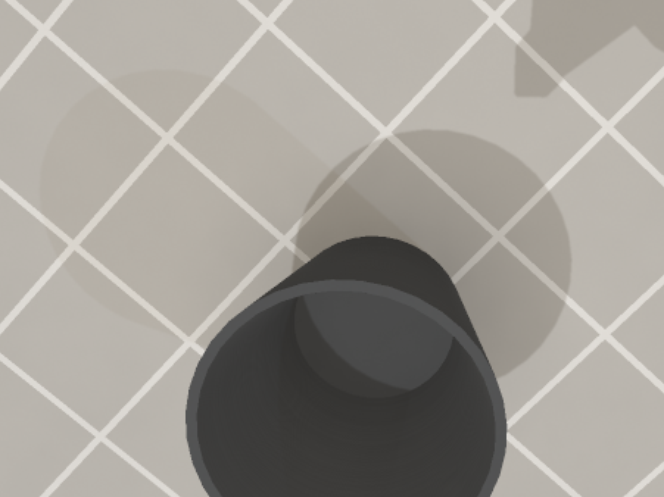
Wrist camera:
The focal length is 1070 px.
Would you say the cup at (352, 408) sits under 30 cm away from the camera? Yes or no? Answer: no
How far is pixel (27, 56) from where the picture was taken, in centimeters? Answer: 35.4 cm
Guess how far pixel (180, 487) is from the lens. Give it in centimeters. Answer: 39.3 cm
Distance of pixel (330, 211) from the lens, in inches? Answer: 14.0 in
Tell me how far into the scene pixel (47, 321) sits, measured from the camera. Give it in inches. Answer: 15.0 in
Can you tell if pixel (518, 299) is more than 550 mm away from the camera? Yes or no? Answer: no
